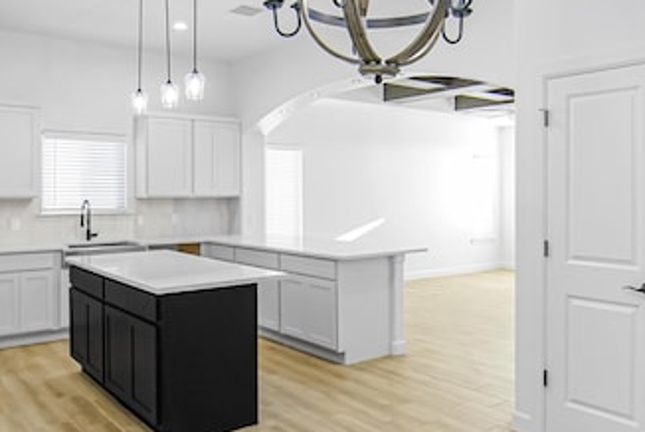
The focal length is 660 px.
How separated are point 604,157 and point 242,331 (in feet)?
7.34

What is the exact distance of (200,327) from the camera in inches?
147

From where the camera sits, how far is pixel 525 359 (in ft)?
12.5

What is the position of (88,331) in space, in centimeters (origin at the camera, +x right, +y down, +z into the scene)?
(-172, 85, 472)

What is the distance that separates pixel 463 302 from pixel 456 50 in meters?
4.50

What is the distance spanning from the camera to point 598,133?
11.4 ft

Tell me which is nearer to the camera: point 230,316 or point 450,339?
point 230,316

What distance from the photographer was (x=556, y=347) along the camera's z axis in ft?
11.9

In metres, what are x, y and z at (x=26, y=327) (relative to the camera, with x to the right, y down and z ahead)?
(-2.76, 1.05, 6.01)

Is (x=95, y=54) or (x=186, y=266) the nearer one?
(x=186, y=266)

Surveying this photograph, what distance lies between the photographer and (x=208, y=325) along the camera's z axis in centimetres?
378

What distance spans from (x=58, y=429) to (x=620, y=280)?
3.31 m

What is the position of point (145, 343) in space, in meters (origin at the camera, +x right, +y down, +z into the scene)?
(-1.04, 0.75, 3.78)

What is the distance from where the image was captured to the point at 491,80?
15.4 feet

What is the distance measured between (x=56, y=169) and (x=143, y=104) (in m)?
2.01

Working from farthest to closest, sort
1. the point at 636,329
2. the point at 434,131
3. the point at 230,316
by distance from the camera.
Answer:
the point at 434,131
the point at 230,316
the point at 636,329

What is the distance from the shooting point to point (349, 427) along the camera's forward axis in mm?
3919

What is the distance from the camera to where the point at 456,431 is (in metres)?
3.84

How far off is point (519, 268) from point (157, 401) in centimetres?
222

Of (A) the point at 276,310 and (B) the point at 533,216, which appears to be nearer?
(B) the point at 533,216

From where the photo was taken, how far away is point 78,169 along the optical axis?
702 centimetres

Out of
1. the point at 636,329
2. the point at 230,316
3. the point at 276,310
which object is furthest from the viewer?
the point at 276,310

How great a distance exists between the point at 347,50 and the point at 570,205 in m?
3.44
